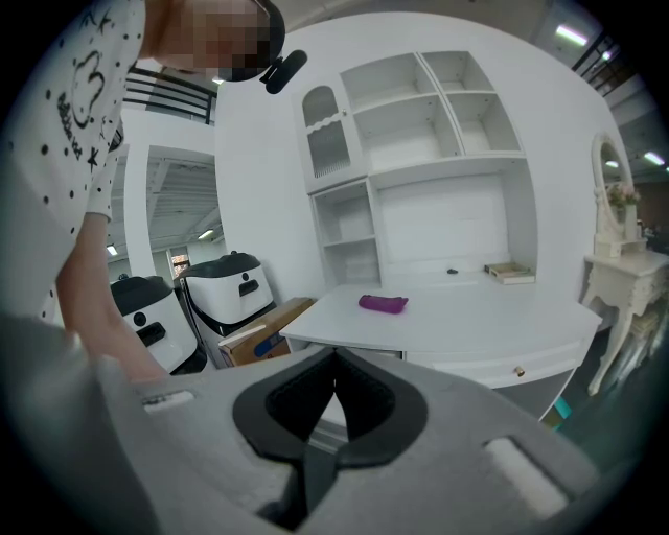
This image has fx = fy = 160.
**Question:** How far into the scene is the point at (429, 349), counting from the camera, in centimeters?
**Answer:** 30.2 cm

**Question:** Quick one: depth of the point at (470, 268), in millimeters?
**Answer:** 679 mm

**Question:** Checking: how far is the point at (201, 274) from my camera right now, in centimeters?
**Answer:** 75.3 cm

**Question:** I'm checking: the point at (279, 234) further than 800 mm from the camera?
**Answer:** yes

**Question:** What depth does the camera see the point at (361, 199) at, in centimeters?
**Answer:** 84.9 cm

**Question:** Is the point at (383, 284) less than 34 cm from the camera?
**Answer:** no

